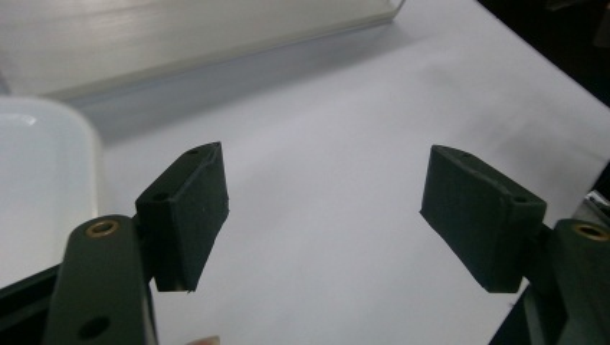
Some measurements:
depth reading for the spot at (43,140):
0.13 metres
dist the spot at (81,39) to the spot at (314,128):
0.18 metres
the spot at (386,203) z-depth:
0.25 metres
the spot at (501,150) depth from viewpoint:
0.33 metres
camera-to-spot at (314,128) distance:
0.27 metres
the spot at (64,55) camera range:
0.21 metres
